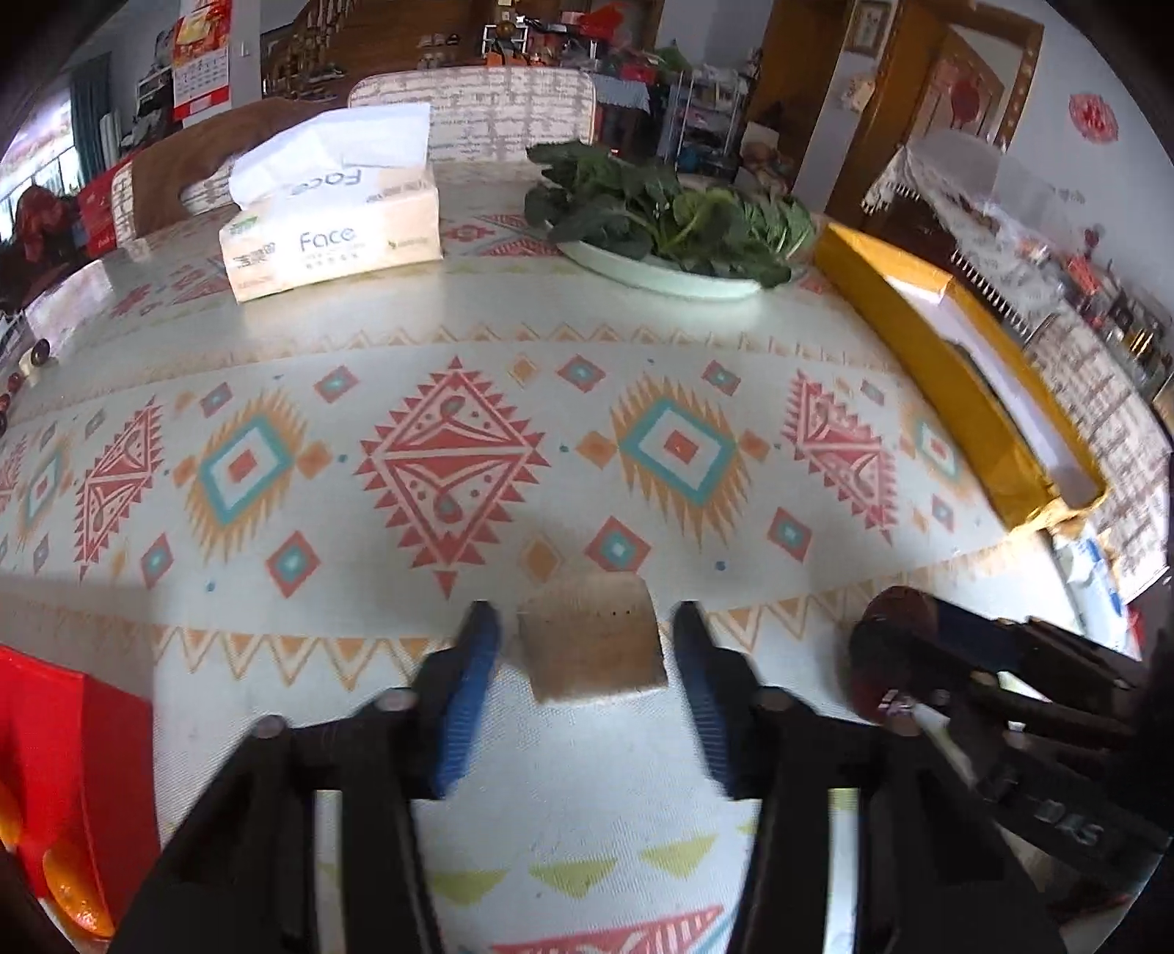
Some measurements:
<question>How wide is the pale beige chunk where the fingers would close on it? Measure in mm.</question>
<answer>36 mm.</answer>
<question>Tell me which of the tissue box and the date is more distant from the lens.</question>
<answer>The tissue box.</answer>
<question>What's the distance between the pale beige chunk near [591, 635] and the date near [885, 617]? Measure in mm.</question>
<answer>92 mm.</answer>
